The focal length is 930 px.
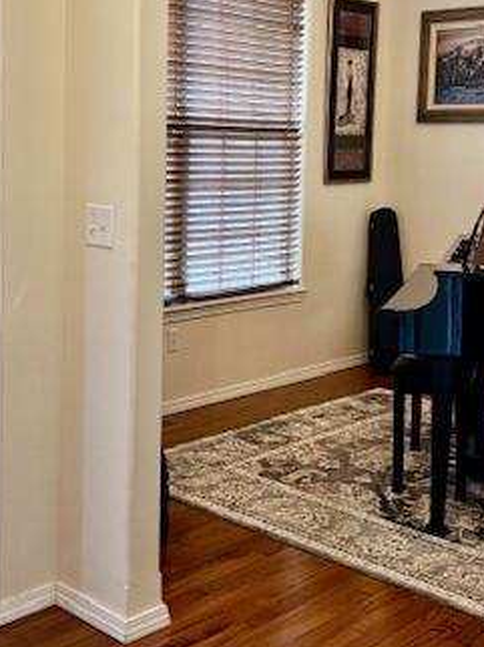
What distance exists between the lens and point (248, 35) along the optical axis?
15.7 ft

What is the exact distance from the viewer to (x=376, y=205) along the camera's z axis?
5771 millimetres

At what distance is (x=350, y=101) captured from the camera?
5.45 m

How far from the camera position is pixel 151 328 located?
8.55 ft

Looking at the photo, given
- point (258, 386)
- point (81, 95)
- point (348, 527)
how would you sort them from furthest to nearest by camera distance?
point (258, 386), point (348, 527), point (81, 95)

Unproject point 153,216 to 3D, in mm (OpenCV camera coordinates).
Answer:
(-244, -298, 2546)

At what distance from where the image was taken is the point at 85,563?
2.80 metres

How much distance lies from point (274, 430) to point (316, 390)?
0.79 meters

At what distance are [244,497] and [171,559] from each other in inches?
23.3

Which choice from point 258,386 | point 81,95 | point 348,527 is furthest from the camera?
point 258,386

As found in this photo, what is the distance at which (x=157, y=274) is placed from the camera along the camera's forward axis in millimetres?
2598

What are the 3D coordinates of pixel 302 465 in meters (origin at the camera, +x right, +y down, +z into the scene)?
(0.26, 0.60, 4.08)

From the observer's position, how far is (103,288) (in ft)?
8.60

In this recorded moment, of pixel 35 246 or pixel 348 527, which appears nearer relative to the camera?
pixel 35 246

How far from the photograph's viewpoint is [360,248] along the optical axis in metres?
5.75

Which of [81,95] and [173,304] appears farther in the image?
[173,304]

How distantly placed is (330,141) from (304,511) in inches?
98.6

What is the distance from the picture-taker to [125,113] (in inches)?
97.2

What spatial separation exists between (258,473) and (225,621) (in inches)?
46.3

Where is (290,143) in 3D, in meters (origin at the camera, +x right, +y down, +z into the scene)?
(0.27, -1.01, 5.16)

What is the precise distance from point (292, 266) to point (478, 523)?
2.18 metres

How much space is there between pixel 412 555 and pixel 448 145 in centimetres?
292

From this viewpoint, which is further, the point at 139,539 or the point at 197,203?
the point at 197,203
